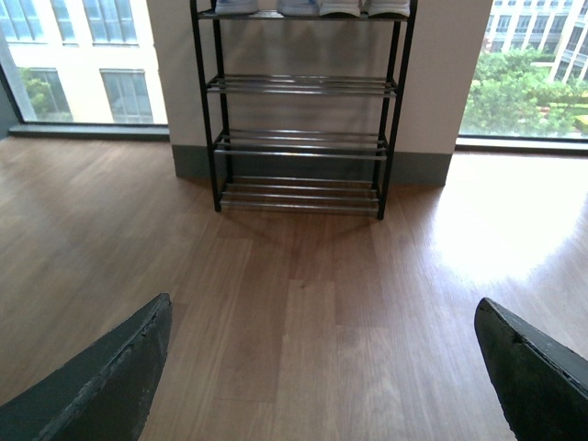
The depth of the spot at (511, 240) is 1.00 metres.
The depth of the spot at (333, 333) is 0.73 metres.
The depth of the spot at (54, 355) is 0.69 metres.
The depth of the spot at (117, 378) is 0.07 metres.
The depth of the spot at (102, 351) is 0.07 metres.
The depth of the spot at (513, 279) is 0.86 metres.
